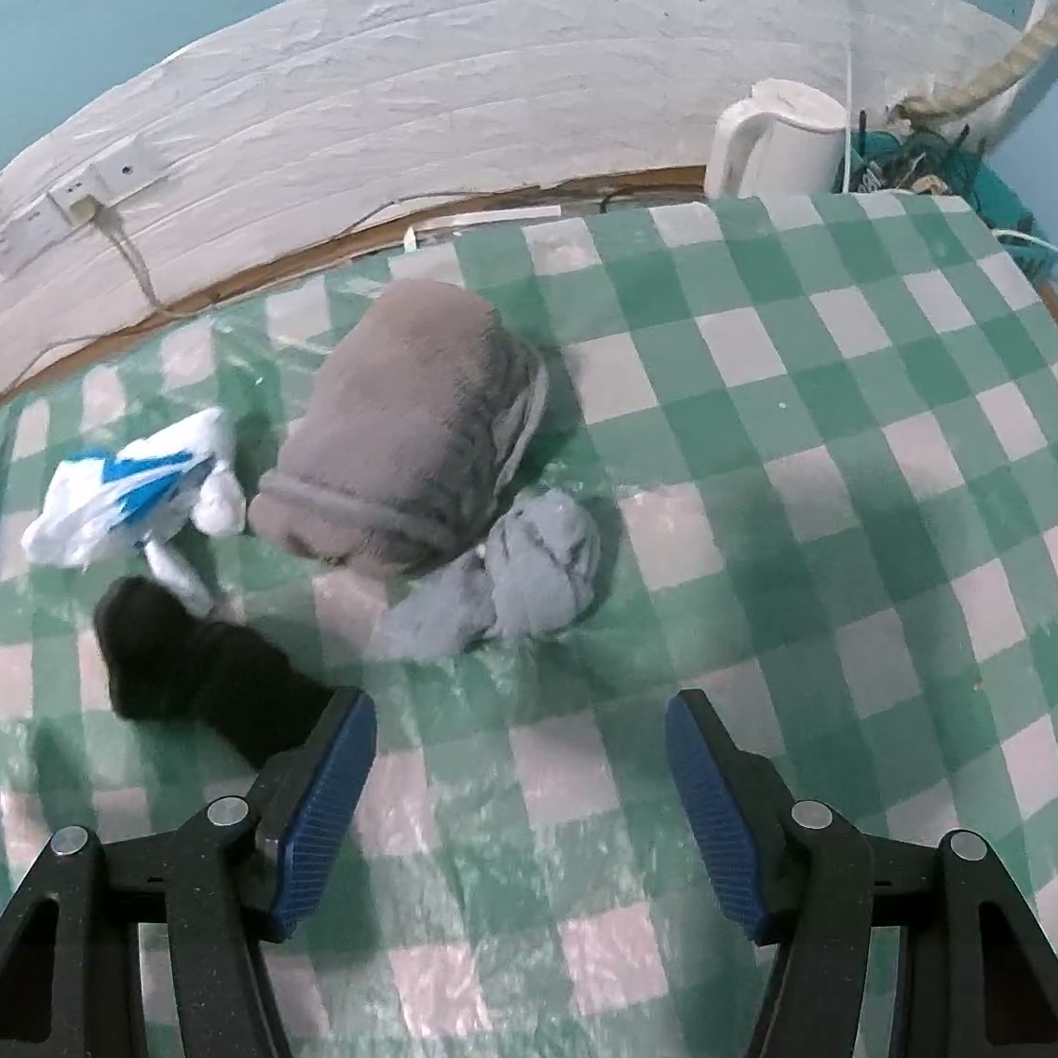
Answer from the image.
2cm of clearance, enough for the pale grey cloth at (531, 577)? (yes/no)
No.
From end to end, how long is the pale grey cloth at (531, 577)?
Approximately 6.9cm.
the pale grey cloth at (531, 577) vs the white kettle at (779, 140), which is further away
The white kettle.
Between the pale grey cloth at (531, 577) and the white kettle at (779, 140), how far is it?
Approximately 62.4cm.
